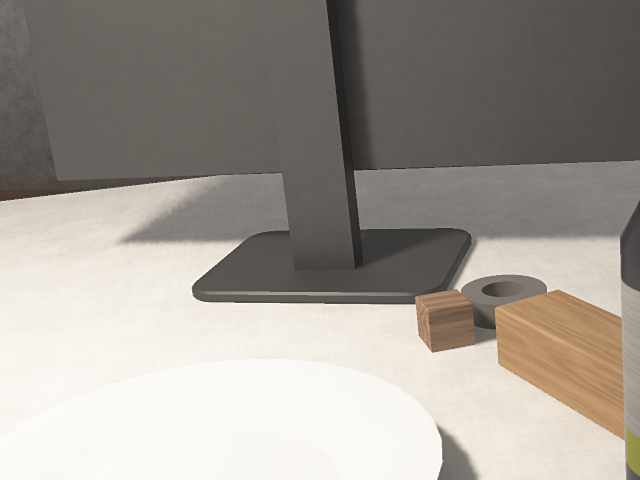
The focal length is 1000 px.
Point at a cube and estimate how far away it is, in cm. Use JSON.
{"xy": [445, 320], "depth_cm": 68.1}
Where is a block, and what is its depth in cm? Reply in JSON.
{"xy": [566, 353], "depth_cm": 57.8}
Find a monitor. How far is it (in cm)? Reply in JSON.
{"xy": [333, 114], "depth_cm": 80.4}
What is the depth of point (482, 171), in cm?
115.3
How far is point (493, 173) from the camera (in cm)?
113.8
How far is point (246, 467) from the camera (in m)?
0.558
